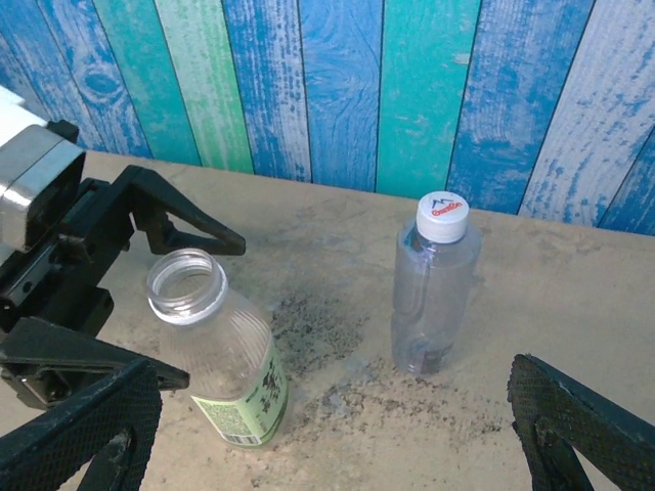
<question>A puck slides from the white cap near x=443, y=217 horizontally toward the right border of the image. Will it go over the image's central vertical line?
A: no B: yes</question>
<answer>A: no</answer>
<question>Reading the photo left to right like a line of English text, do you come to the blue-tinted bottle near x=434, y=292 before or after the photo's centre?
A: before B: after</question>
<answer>B: after</answer>
